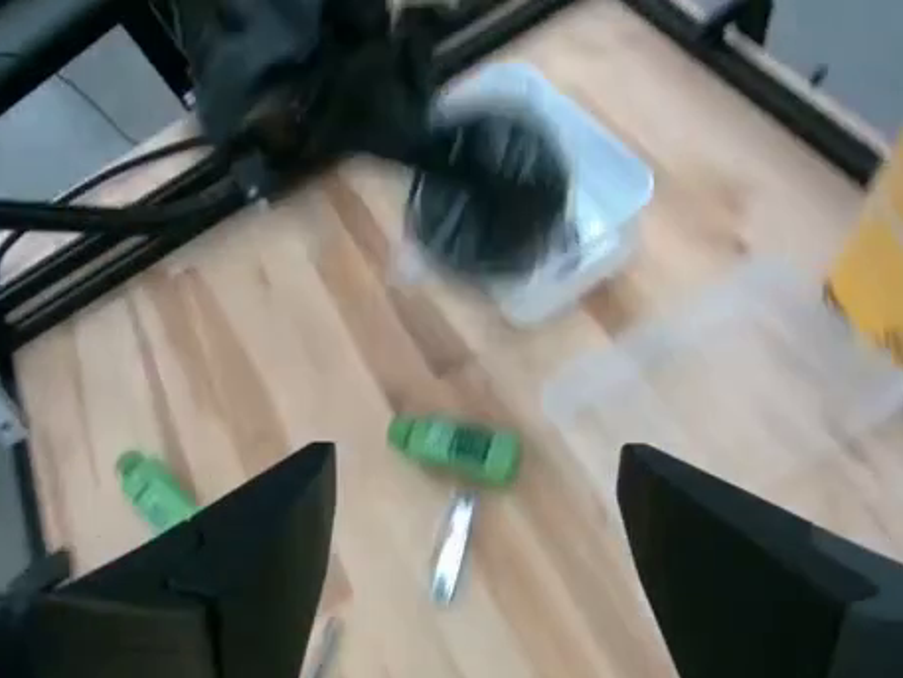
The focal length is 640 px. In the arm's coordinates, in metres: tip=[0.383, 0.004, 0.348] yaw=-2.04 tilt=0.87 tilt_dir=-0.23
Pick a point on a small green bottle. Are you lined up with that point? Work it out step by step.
Small green bottle: pixel (459, 445)
Spot straight below the gripper: (583, 633)
Error right in the image ~ -0.074 m
Error up in the image ~ 0.125 m
Image right, in the arm's axes = (cos(yaw), sin(yaw)) = (cos(-2.04), sin(-2.04)) = (-0.452, -0.892)
Image up, in the arm's axes = (-sin(yaw), cos(yaw)) = (0.892, -0.452)
Move = error right * image right + error up * image up = -0.074 * (-0.452, -0.892) + 0.125 * (0.892, -0.452) = (0.145, 0.010) m
Target = tip + move = (0.383, 0.004) + (0.145, 0.010) = (0.528, 0.014) m
Length of the move = sqrt(0.145**2 + 0.010**2) = 0.145 m
Lined up (within 0.02 m)? 0.145 >= 0.02, so no
